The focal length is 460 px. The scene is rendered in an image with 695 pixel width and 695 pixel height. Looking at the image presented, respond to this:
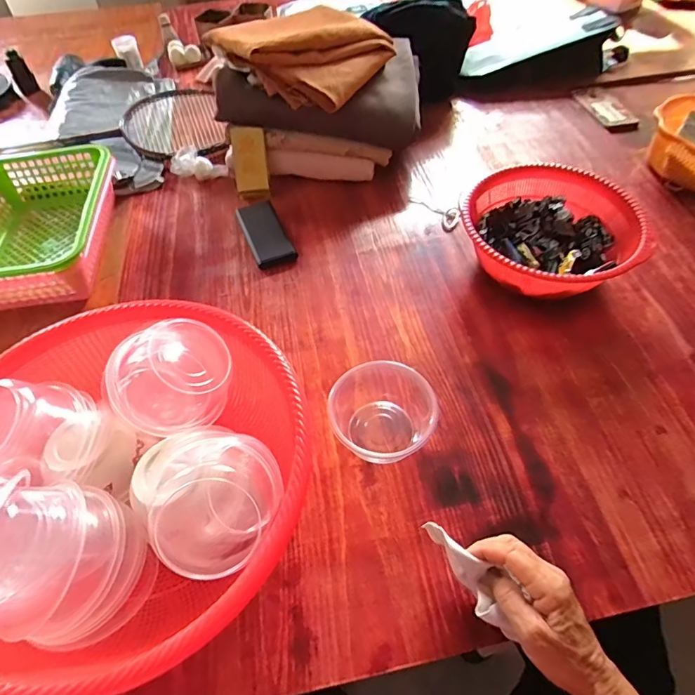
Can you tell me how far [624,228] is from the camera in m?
0.631

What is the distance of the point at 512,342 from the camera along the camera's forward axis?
0.593 m

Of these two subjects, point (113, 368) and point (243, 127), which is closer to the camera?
point (113, 368)

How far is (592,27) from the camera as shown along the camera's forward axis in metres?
0.920

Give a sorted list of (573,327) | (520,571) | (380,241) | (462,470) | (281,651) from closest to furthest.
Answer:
(520,571)
(281,651)
(462,470)
(573,327)
(380,241)

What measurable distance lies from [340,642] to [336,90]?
724 mm

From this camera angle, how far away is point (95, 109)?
37.13 inches

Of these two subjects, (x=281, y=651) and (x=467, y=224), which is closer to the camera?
(x=281, y=651)

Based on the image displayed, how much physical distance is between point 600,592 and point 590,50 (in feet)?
3.352

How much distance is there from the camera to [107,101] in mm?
973

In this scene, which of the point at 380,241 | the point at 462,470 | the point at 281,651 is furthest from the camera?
the point at 380,241

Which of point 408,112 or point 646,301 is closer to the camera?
point 646,301

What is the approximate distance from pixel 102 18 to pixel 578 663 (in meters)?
1.870

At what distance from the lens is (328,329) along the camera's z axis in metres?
0.622

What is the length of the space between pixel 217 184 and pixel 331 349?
427mm

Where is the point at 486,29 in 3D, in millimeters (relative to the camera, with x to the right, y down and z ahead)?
(320, -732, 1049)

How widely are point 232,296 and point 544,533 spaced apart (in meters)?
0.495

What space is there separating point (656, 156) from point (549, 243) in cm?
35.4

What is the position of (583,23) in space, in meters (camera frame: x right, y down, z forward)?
(0.494, -0.680, 0.955)

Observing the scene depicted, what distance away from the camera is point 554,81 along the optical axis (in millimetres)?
959

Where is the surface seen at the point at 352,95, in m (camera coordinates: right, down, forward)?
(0.008, -0.393, 0.711)

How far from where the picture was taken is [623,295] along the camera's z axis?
2.075ft

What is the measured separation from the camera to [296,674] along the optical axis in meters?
0.398
